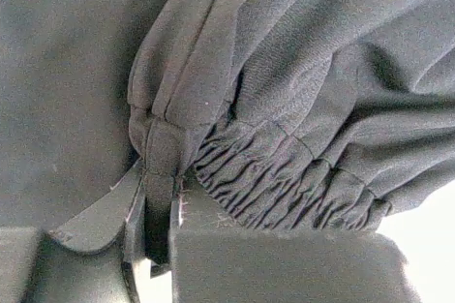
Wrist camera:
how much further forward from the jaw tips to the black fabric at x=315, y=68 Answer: 1.2 inches.
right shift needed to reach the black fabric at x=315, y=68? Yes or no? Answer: Yes.
